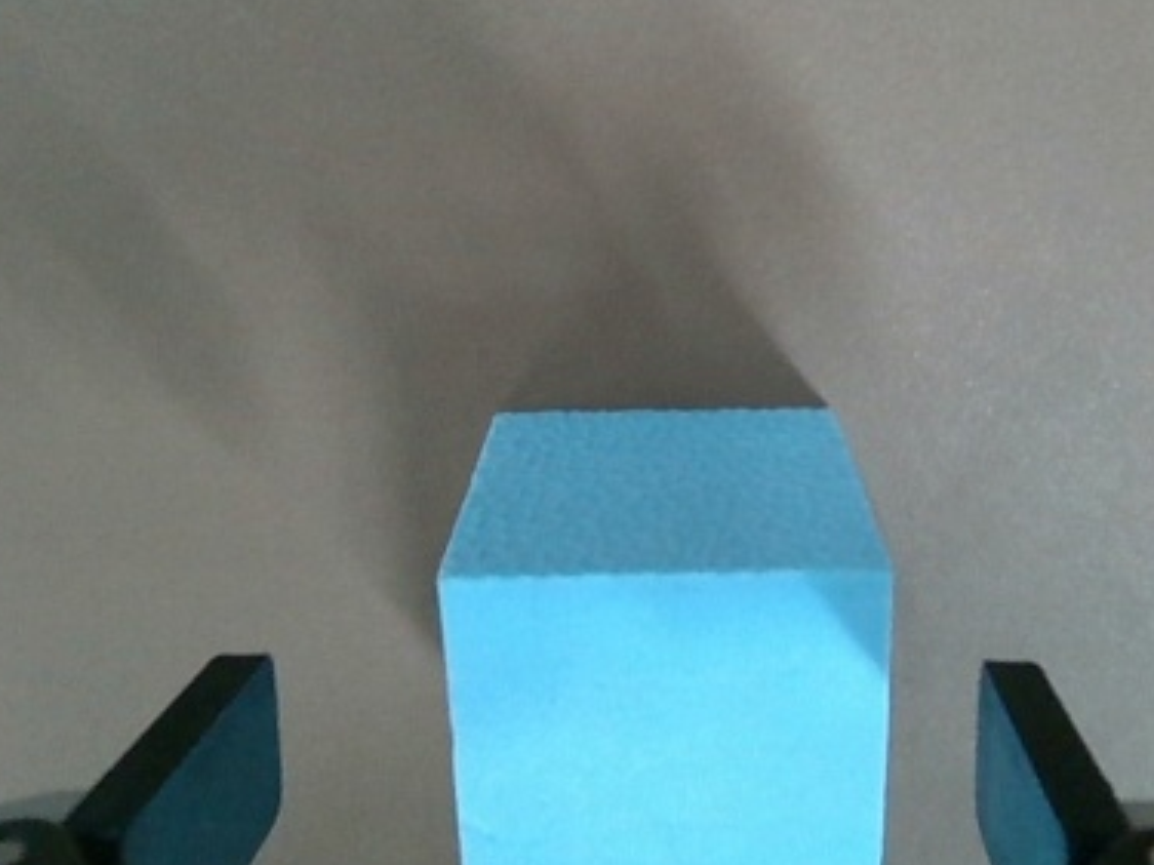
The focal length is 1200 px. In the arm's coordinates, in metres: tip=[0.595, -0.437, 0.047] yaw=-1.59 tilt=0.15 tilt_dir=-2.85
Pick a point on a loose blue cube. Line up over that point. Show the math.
Loose blue cube: at (669, 681)
Spot straight below the gripper: (627, 728)
Offset right in the picture ≈ 0.007 m
Offset up in the picture ≈ 0.009 m
Picture right, in the arm's axes = (cos(yaw), sin(yaw)) = (cos(-1.59), sin(-1.59)) = (-0.019, -1.000)
Picture up, in the arm's axes = (-sin(yaw), cos(yaw)) = (1.000, -0.019)
Move = offset right × picture right + offset up × picture up = 0.007 × (-0.019, -1.000) + 0.009 × (1.000, -0.019) = (0.009, -0.007) m
Goal = tip + move = (0.595, -0.437) + (0.009, -0.007) = (0.604, -0.444) m
Length of the move = √(0.009² + (-0.007)²) = 0.011 m
Lined up to begin with (within 0.02 m)? 0.011 < 0.02, so yes
